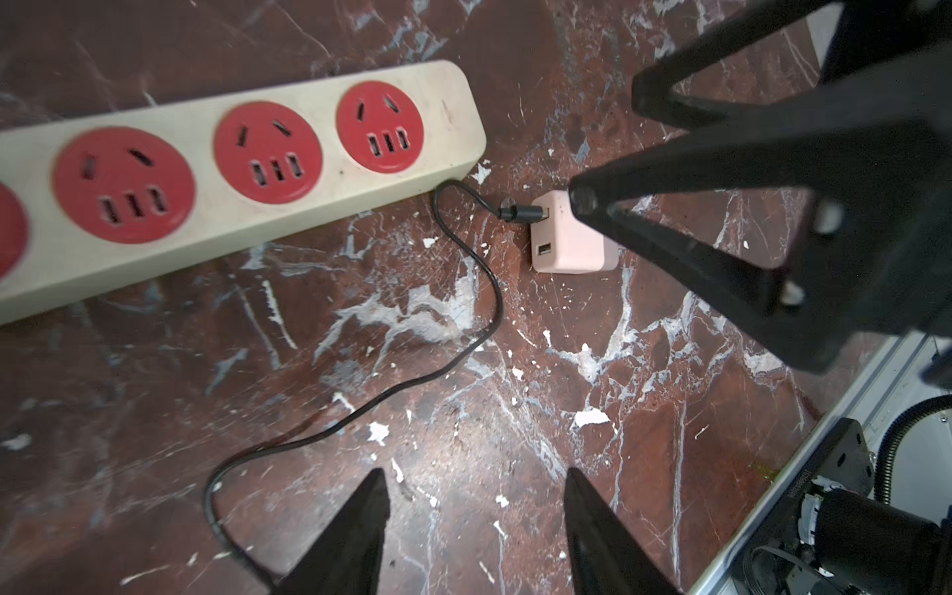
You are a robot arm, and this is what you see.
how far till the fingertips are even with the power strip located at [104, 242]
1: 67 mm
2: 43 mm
2
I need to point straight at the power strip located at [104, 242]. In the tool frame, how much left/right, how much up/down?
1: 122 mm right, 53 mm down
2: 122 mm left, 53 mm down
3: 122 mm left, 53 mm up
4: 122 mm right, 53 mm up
3
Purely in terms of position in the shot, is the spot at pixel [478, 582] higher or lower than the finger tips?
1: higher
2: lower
2
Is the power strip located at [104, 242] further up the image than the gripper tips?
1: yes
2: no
1
